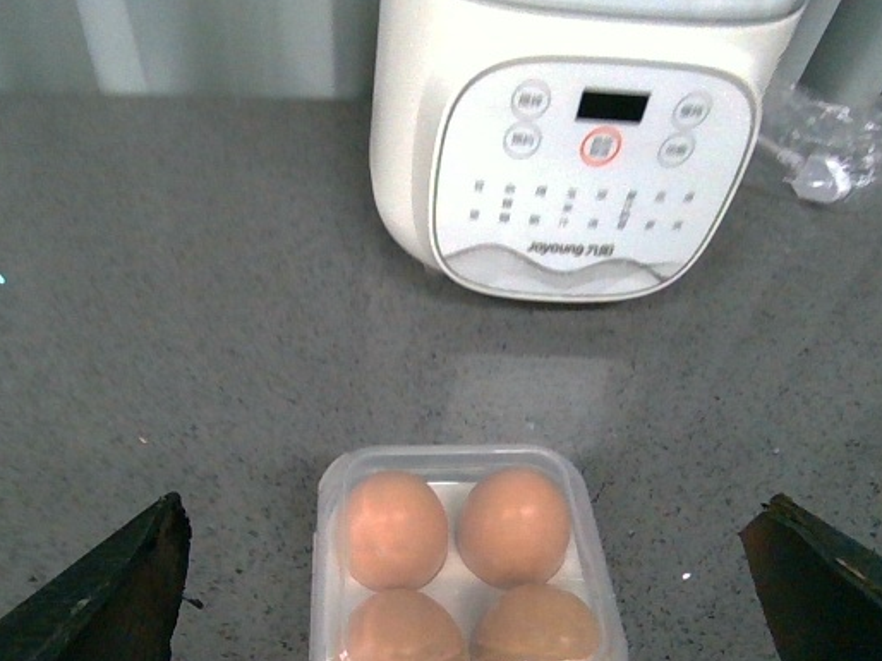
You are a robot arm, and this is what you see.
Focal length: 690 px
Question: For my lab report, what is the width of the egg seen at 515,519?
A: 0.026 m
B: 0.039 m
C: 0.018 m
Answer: B

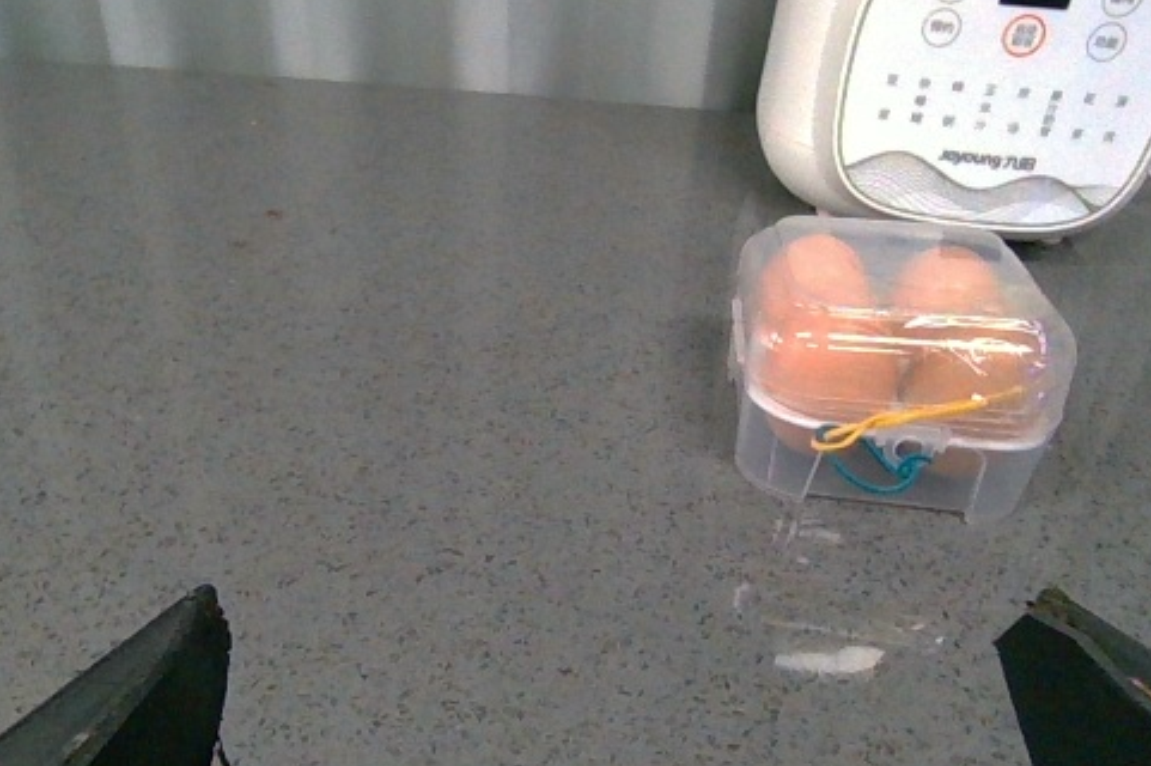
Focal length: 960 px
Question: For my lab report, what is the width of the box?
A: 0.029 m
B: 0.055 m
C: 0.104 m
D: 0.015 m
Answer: C

